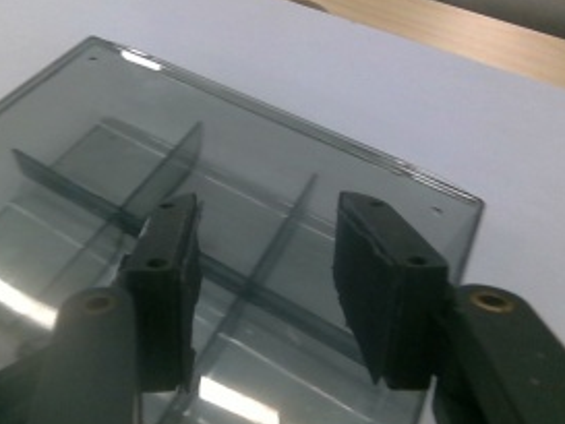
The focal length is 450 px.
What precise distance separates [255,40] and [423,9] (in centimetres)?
16.7

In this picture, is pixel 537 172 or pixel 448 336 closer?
pixel 448 336

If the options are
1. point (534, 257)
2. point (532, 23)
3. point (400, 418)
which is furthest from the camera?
point (532, 23)

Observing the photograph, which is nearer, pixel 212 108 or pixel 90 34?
pixel 212 108

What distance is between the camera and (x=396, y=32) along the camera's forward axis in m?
0.354

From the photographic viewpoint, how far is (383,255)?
0.079m

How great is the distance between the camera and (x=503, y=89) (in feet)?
0.948

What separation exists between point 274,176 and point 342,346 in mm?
88

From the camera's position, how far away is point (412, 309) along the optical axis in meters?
0.077

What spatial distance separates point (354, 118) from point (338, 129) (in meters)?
0.013

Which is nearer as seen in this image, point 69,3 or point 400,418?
point 400,418

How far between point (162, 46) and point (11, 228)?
15.0cm

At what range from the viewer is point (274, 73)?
0.897 ft

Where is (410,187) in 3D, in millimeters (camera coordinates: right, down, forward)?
(63, -13, 234)

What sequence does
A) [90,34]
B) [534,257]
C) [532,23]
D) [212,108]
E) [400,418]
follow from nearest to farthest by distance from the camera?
[400,418]
[534,257]
[212,108]
[90,34]
[532,23]

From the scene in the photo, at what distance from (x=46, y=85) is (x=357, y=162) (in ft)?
0.583

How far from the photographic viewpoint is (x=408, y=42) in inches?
12.16

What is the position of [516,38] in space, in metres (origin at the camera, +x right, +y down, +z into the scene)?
(0.180, -0.135, 0.368)

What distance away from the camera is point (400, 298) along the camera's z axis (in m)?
0.076

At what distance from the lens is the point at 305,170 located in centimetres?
23.1

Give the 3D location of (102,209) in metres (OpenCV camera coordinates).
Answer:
(-0.083, -0.001, 0.200)

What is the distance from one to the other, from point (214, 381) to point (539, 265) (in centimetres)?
15.4

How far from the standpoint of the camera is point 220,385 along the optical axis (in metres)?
0.164
